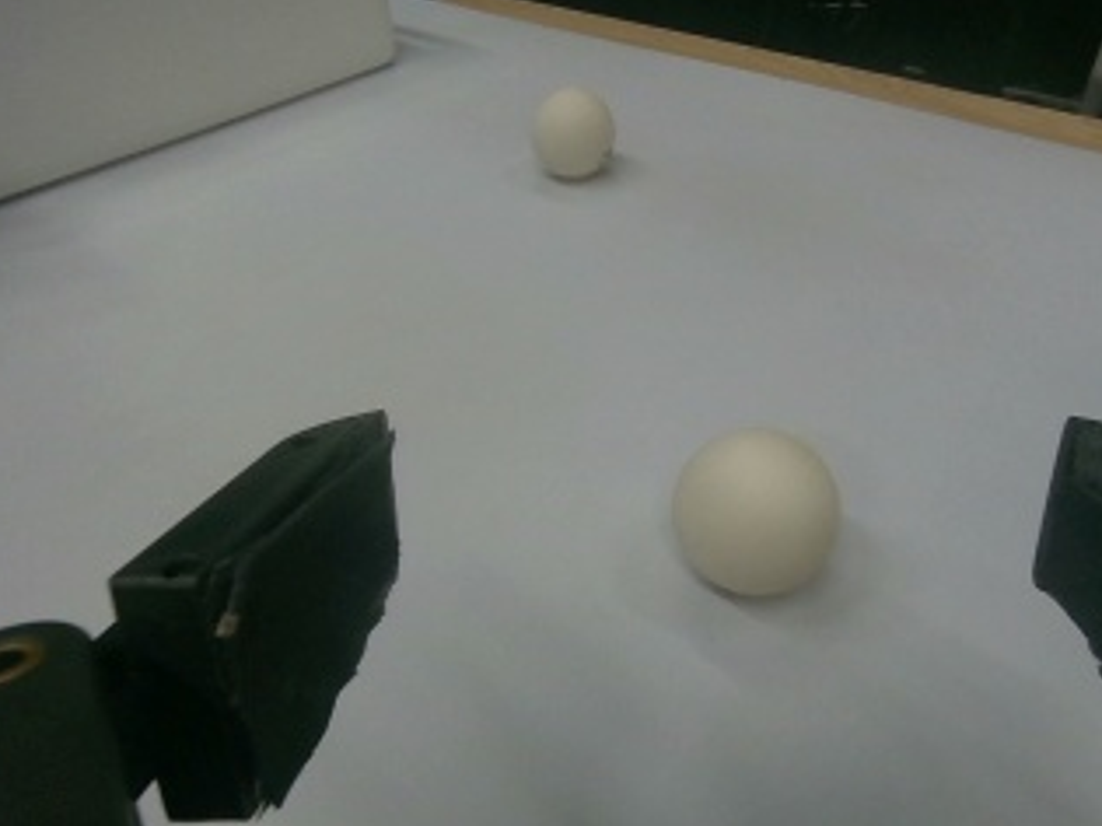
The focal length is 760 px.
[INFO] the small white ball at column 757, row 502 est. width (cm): 3.8
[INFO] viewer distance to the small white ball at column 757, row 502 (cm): 16.7
